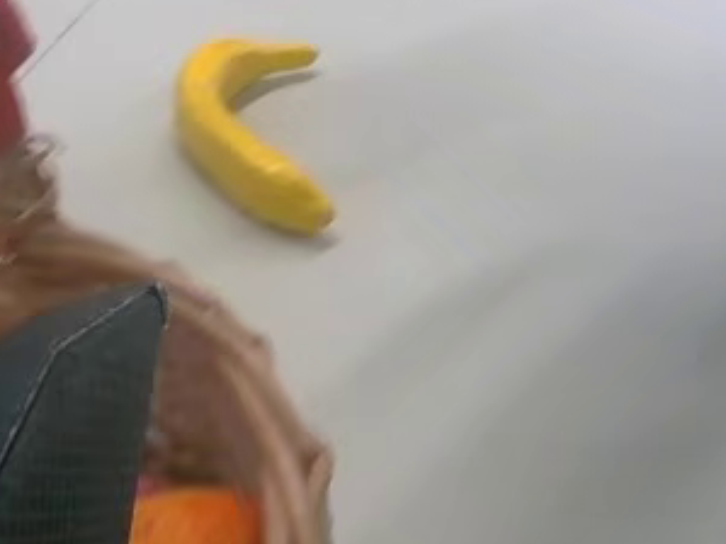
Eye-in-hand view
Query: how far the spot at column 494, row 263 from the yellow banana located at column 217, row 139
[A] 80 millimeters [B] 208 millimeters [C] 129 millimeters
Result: [C] 129 millimeters
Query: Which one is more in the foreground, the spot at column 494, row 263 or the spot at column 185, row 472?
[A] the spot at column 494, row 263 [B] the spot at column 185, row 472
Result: [B] the spot at column 185, row 472
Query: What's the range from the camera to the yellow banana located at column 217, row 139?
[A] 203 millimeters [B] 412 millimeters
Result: [B] 412 millimeters
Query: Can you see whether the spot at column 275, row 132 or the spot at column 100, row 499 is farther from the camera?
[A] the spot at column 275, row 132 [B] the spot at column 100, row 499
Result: [A] the spot at column 275, row 132
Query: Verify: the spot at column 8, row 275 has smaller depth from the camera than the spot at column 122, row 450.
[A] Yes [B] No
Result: [B] No
